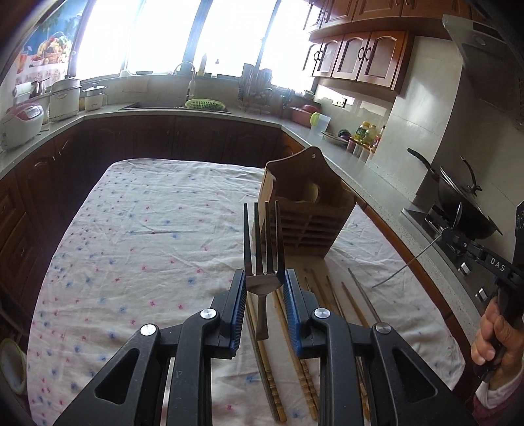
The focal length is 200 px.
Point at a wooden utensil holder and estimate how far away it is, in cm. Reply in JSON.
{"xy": [311, 223], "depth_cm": 32.3}
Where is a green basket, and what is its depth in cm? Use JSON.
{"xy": [193, 104], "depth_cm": 114.4}
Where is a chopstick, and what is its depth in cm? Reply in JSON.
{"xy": [262, 361], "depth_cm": 20.4}
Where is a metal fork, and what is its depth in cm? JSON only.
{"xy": [262, 283], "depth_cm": 12.2}
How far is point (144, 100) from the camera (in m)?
1.259
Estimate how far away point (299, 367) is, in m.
0.205
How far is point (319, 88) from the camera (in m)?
1.725
